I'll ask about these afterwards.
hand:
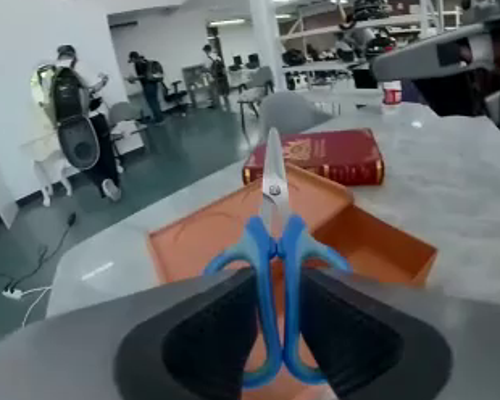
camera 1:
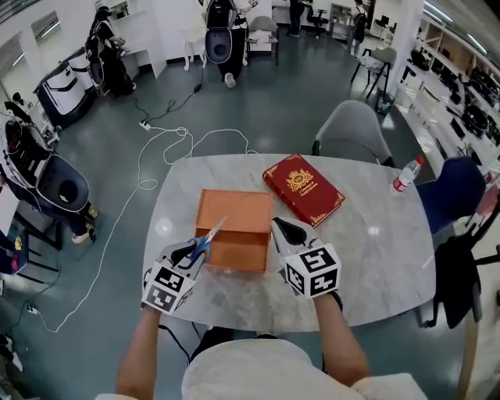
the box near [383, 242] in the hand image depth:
11in
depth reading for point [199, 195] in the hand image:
21in
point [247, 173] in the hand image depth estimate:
19in
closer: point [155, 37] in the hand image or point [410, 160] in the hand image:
point [410, 160] in the hand image
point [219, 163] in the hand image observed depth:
103in
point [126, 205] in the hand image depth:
87in
